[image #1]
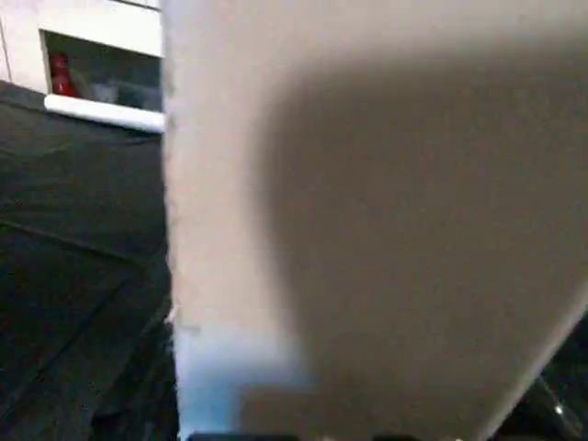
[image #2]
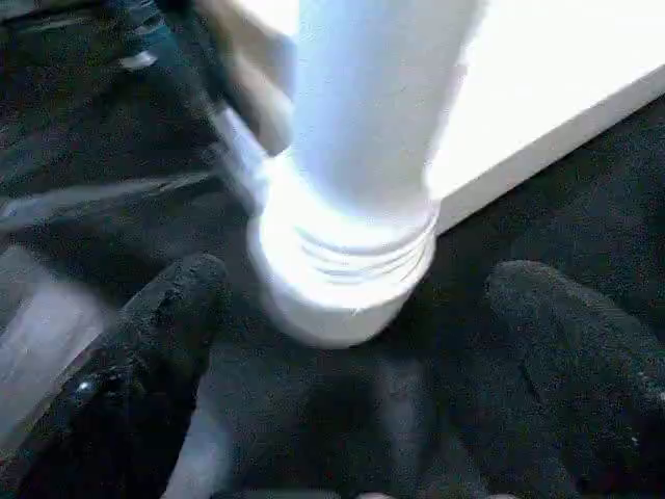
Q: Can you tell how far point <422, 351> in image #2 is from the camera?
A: 14.9 cm
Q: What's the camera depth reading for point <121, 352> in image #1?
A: 23.3 cm
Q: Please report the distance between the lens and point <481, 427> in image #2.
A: 13.6 cm
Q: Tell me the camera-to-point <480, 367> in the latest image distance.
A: 14.7 cm
